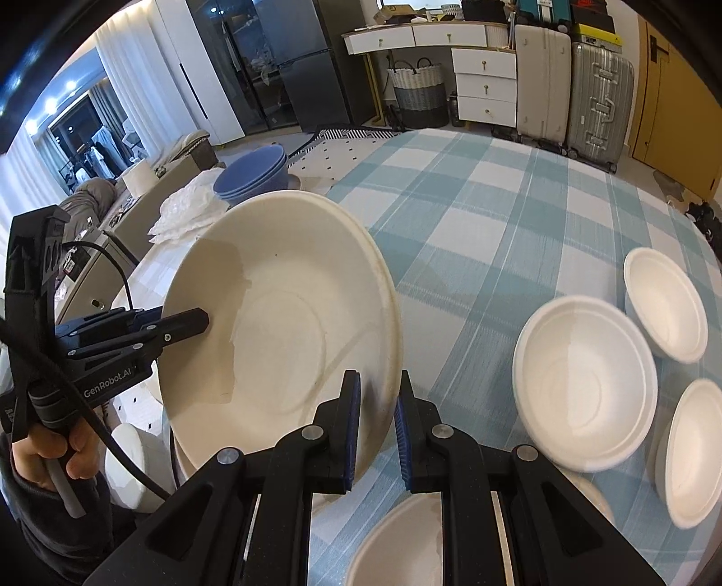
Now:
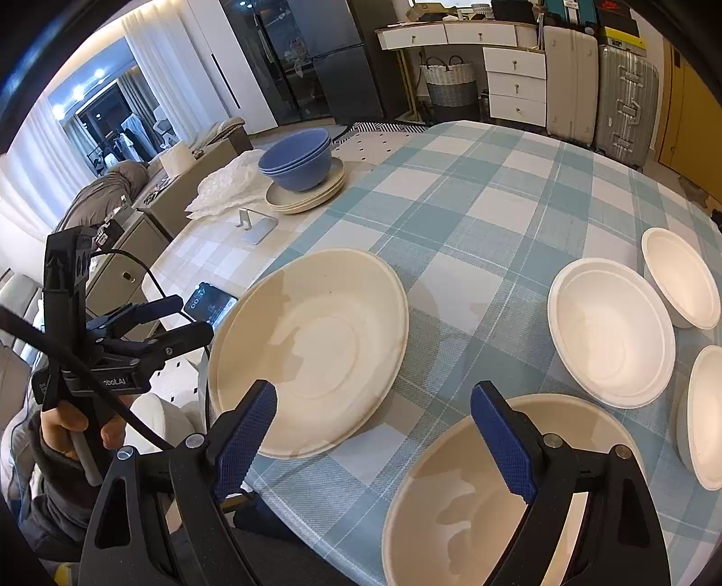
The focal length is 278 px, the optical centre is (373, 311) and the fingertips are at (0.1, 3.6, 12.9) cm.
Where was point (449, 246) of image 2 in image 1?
[406, 283]
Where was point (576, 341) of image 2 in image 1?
[546, 393]
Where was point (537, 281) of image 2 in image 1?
[504, 321]
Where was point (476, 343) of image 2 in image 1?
[434, 399]
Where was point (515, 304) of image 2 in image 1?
[479, 350]
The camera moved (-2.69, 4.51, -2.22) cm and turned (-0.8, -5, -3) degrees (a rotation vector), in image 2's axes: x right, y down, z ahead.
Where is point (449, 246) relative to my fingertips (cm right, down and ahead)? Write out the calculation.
Match in image 1: (406, 283)
Lens distortion: too large to triangulate
Depth: about 31.0 cm
Right of the camera: about 8.9 cm
Down from the camera: about -7.6 cm
Offset = (right, down, depth) - fingertips = (8.9, -7.6, 31.0) - (0.1, 3.6, 12.9) = (8.8, -11.2, 18.1) cm
Between the fingers? no
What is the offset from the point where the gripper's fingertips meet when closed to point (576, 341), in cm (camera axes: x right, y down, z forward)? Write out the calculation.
Match in image 1: (546, 393)
Lens distortion: too large to triangulate
Depth: about 20.3 cm
Right of the camera: about 18.5 cm
Down from the camera: about 2.7 cm
Offset = (right, down, depth) - fingertips = (18.5, 2.7, 20.3) - (0.1, 3.6, 12.9) = (18.4, -0.9, 7.4) cm
Between the fingers? no
